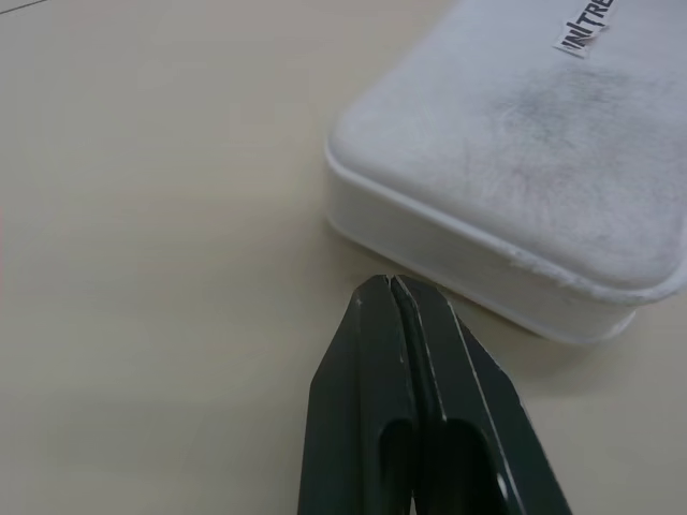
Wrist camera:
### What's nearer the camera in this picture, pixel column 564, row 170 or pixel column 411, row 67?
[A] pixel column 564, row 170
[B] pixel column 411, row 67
[A]

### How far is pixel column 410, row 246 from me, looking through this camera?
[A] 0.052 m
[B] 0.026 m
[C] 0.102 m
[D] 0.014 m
[C]

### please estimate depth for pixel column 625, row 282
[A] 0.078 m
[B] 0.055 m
[A]

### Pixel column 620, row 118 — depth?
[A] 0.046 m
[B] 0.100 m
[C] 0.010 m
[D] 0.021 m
[B]

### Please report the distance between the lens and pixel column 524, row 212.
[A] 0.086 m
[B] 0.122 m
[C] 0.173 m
[A]

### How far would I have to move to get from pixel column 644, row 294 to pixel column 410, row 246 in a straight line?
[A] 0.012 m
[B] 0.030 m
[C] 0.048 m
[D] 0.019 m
[C]

